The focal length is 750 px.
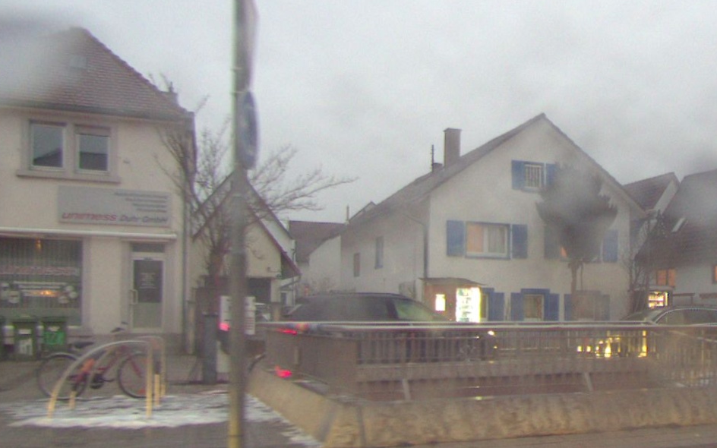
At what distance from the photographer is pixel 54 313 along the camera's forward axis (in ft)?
65.0

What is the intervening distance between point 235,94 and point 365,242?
2640cm

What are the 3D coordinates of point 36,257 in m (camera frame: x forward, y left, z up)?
(21.58, 8.32, -0.94)

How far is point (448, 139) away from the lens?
30920mm

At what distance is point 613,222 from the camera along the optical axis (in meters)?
26.7

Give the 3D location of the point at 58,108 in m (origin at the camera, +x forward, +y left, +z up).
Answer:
(21.67, 7.65, 2.81)

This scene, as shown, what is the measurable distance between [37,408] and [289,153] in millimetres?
7518

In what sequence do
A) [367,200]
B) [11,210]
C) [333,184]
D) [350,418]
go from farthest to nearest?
[367,200] → [11,210] → [333,184] → [350,418]

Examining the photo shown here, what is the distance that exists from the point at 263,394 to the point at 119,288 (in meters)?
12.8

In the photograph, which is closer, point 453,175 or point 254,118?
point 254,118

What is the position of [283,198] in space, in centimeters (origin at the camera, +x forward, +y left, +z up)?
(1410, 129, 42)

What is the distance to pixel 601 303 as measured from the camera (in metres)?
26.3

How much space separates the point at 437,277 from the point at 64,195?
11.1 metres

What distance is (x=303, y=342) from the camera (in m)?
8.96

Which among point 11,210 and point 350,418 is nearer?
point 350,418

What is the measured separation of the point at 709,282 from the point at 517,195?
15.9 m

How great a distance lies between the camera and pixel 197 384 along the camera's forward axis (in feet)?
41.4

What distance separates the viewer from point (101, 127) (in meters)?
22.1

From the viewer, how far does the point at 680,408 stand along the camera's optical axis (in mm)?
7472

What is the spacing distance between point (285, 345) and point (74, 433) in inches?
114

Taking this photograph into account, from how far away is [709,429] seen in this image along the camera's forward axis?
283 inches

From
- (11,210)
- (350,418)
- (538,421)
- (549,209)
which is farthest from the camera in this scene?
(549,209)

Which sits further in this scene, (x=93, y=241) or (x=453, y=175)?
(x=453, y=175)
